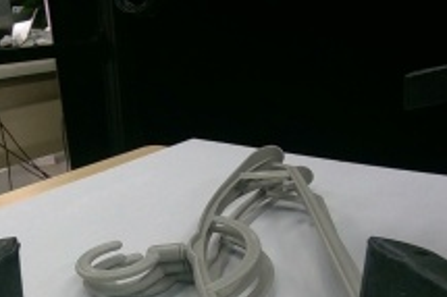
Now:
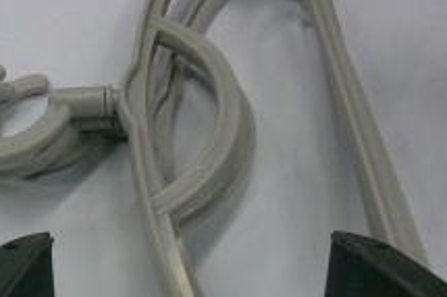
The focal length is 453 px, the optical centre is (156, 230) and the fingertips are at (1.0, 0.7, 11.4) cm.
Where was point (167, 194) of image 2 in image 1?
[215, 284]
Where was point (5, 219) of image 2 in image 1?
out of view
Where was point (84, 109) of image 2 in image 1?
[167, 255]
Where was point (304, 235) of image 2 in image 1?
out of view
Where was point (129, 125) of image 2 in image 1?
[193, 258]
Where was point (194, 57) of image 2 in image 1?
[233, 231]
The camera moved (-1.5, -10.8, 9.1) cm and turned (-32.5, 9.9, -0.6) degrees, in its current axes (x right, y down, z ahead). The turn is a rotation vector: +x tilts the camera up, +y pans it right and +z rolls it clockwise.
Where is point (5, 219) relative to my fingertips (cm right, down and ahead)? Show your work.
In image 1: out of view, so can't triangulate
Depth by eye ≈ 19.4 cm
Right of the camera = (x − centre x) × depth ÷ focal length = (5 − 156) × 19.4 ÷ 453 = -6.5 cm
Down from the camera = (y − centre y) × depth ÷ focal length = (219 − 230) × 19.4 ÷ 453 = -0.5 cm
Offset = (right, down, depth) − fingertips = (-6.5, -0.5, 19.4) − (1.0, 0.7, 11.4) = (-7.5, -1.2, 8.0) cm
Is that point where the fingertips would close? no
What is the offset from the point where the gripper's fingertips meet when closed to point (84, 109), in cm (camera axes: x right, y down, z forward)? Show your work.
In image 1: (167, 255)
Lens distortion: small
Corrected for the turn = (167, 255) rotated by (32.5, -9.9, 0.6) degrees = (83, -27)
Parallax in y = -27 − 109 = -136 px
Pixels from centre = -27 − 230 = -257 px
Depth = (focal length × move down − pixels from centre × move ahead) ÷ parallax = (453 × (-10.8) − (-257) × 9.1) ÷ (-136) = (-4892.4 − (-2338.7)) ÷ (-136) = -2553.7 ÷ (-136) = 18.8 cm
Right of the camera = (x − centre x) × depth ÷ focal length = (84 − 156) × 18.8 ÷ 453 = -3.0 cm
Down from the camera = (y − centre y) × depth ÷ focal length = (109 − 230) × 18.8 ÷ 453 = -5.0 cm
Offset = (right, down, depth) − fingertips = (-3.0, -5.0, 18.8) − (1.0, 0.7, 11.4) = (-4.0, -5.7, 7.4) cm
Is that point where the fingertips would close? no
